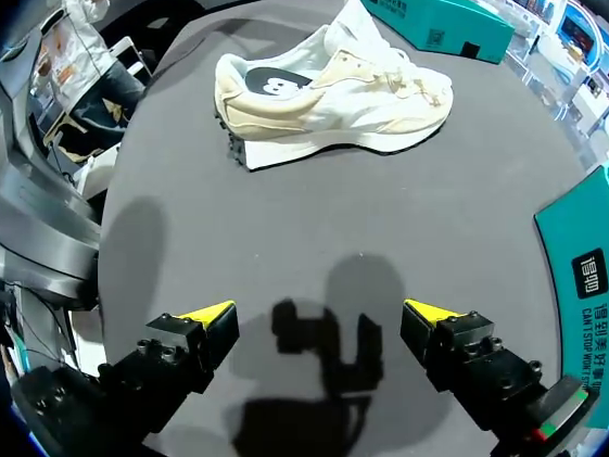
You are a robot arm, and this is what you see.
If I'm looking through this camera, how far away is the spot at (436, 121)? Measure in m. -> 0.220 metres.
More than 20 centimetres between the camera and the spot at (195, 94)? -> Yes.
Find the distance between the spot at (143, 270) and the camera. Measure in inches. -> 8.7 inches.
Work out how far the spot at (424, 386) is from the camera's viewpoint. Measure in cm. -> 15.7 centimetres.
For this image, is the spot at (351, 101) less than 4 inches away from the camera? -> No.
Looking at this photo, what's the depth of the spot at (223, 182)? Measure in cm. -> 25.0 centimetres.
